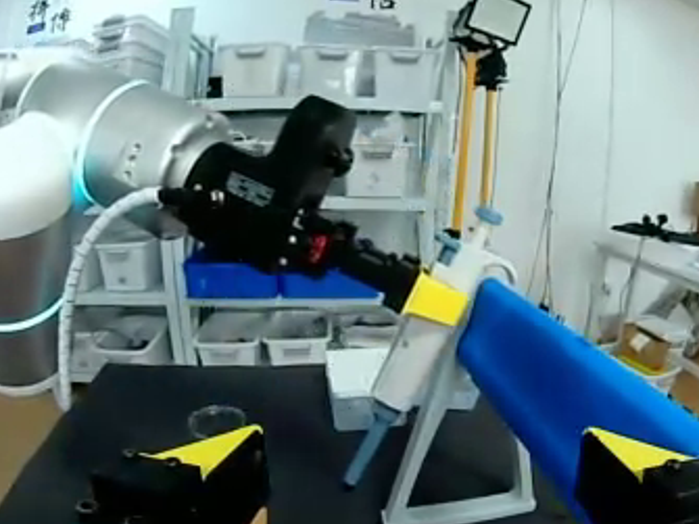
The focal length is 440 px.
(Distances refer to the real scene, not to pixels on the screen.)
The direct distance between pixel <268, 76> and pixel <516, 78> works out to 4.8 feet.
The direct distance between pixel <635, 262> and pixel <672, 287> works out to 3.6 feet.
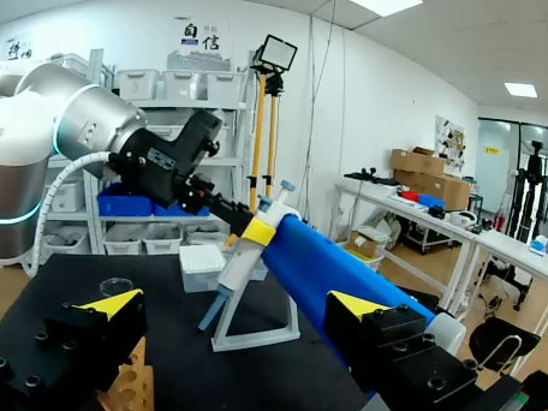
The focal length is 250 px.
The direct distance between pixel <438, 256> and pixel <403, 252> works out to 1.7 feet.
The direct distance between pixel <176, 58> and pixel <356, 118> works out to 6.8 feet.
